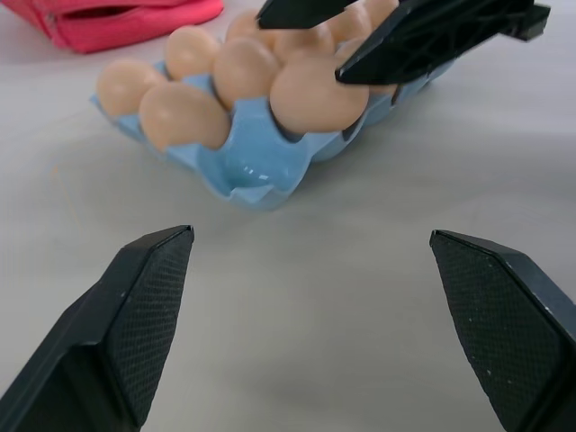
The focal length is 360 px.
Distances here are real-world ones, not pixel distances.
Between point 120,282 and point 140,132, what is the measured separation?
0.488 feet

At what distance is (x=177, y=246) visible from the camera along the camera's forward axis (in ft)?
0.297

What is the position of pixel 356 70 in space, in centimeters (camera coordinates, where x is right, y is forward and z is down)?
(2.8, 14.5, -6.0)

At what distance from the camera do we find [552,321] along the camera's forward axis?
5.9 centimetres

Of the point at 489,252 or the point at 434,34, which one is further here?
the point at 434,34

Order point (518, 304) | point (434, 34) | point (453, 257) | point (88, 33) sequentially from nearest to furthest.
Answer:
point (518, 304)
point (453, 257)
point (434, 34)
point (88, 33)

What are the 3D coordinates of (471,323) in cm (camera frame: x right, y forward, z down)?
(4.2, 8.1, 2.5)

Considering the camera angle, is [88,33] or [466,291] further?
[88,33]

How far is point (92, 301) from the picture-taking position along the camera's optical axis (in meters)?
0.062

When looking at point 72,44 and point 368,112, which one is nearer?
point 368,112

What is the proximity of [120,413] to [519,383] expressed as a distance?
0.239 ft

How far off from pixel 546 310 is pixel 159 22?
16.76 inches

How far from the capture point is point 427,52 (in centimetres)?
13.6

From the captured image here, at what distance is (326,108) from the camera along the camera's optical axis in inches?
6.59

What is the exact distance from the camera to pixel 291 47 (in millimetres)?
208

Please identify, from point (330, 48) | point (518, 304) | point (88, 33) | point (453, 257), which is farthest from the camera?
point (88, 33)

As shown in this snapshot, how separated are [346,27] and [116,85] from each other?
14.1cm

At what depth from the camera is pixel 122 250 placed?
0.246 feet

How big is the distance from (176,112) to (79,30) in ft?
0.910

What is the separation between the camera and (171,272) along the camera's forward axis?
3.33 inches

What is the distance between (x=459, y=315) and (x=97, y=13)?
428 mm

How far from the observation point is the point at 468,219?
17.5 centimetres

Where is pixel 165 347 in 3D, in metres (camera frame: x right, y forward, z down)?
(-0.027, 0.079, 0.029)
